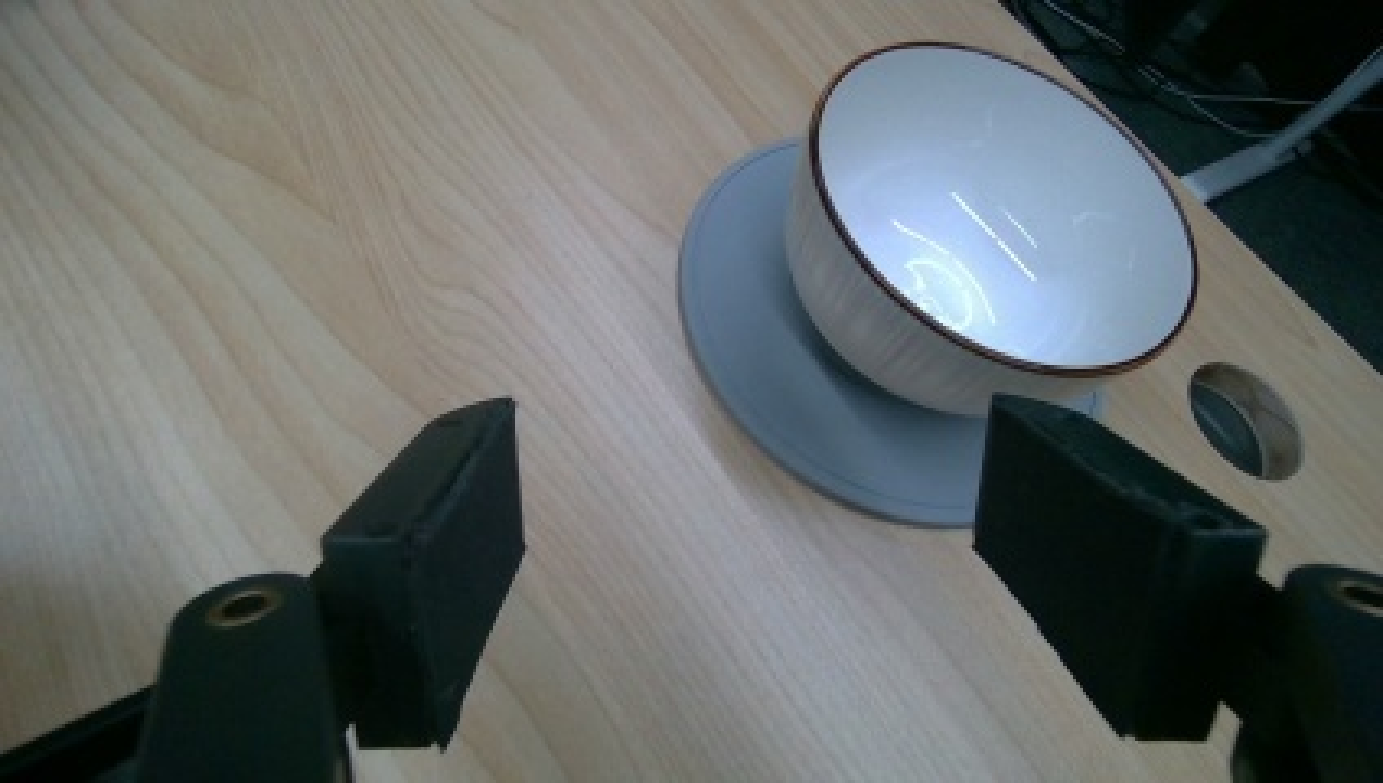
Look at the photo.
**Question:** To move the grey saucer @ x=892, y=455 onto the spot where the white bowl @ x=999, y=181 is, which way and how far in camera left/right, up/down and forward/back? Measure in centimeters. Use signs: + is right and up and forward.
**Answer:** [3.0, 8.4, -1.0]

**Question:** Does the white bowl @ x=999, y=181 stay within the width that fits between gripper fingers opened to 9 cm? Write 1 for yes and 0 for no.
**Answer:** 0

